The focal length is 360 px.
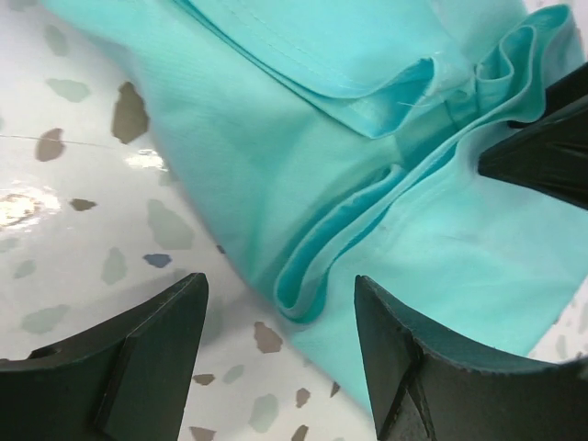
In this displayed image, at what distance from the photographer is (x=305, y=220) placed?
17.6 cm

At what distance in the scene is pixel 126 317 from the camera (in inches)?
3.75

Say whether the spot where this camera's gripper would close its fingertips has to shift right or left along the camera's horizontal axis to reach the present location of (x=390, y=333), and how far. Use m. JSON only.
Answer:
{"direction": "right", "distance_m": 0.032}

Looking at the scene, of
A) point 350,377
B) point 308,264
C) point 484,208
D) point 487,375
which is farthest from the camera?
point 484,208

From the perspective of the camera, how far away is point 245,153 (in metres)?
0.159

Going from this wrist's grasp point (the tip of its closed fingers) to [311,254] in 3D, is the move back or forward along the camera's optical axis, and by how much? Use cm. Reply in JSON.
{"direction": "forward", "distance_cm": 2.4}

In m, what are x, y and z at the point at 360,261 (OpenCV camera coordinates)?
(0.030, 0.019, 0.176)

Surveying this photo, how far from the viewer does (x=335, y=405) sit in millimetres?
204

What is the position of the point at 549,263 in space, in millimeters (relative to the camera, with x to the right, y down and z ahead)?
(170, 27, 240)

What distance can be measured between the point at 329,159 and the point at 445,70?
77 mm

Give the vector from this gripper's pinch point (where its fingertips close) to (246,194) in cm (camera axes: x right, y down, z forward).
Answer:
(-1.6, -3.8, 1.6)

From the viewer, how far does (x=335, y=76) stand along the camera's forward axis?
0.168 m

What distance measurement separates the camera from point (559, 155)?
16.2cm

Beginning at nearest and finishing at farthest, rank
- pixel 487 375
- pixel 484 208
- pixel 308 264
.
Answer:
pixel 487 375, pixel 308 264, pixel 484 208

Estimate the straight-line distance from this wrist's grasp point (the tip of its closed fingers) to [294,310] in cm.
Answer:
3.1

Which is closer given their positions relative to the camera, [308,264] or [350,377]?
[308,264]

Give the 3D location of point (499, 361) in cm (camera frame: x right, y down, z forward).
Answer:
(3.6, 2.5, 6.4)

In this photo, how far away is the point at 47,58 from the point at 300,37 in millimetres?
103

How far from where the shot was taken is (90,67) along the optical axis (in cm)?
14.3

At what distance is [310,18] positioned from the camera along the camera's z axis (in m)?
0.162

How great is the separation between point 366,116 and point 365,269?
76 mm

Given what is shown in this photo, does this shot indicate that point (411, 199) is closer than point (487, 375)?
No

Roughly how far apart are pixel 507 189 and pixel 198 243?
191mm

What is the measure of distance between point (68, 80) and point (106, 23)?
0.094 feet

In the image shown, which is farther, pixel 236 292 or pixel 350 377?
pixel 350 377

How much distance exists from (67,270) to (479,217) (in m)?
0.216

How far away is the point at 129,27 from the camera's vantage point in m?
0.131
